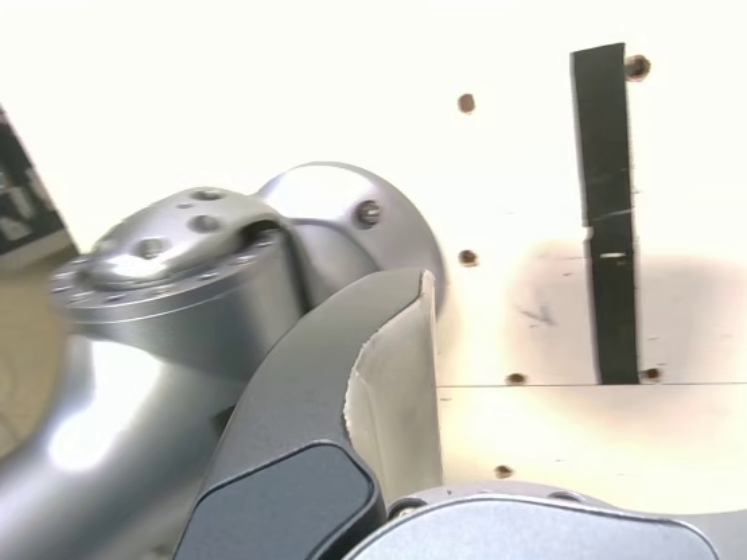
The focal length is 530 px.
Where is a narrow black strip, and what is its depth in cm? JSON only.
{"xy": [596, 67], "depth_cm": 19.2}
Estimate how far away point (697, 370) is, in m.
0.243
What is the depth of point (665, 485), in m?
0.282
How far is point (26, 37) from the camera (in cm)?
24.2
